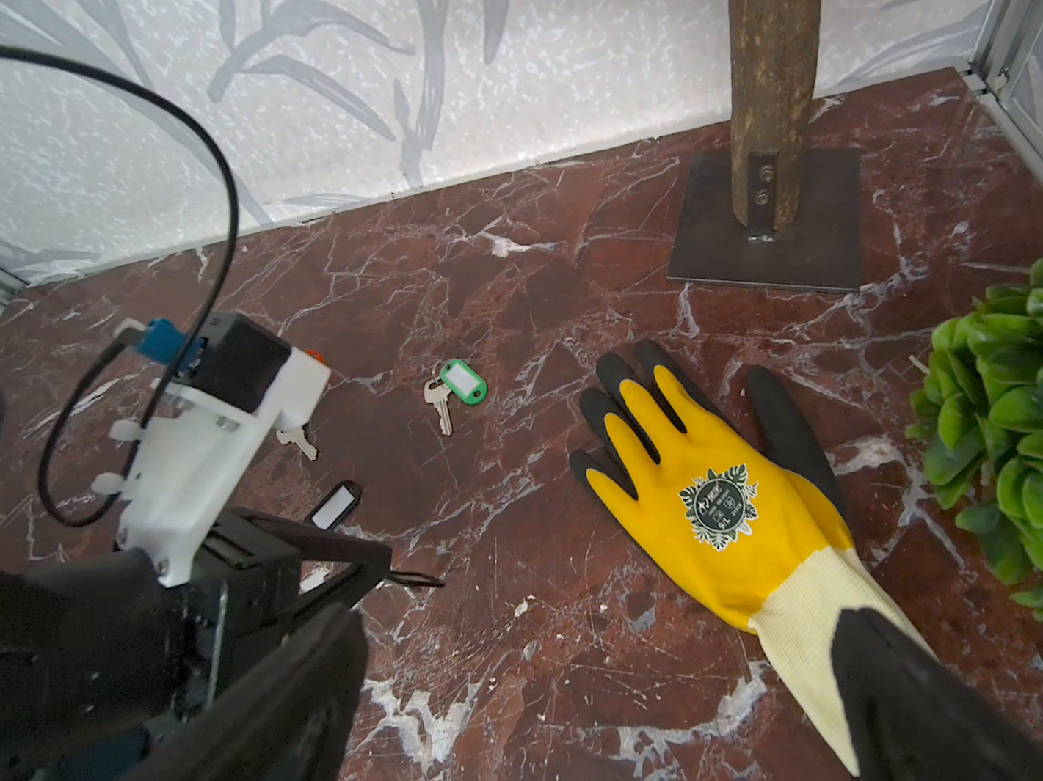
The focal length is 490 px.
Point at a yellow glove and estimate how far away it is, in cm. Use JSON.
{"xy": [732, 516], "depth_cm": 28.2}
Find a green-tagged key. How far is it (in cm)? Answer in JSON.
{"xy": [459, 375], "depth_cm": 40.7}
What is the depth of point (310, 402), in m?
0.22
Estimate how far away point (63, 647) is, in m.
0.15
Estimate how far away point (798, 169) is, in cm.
36.1
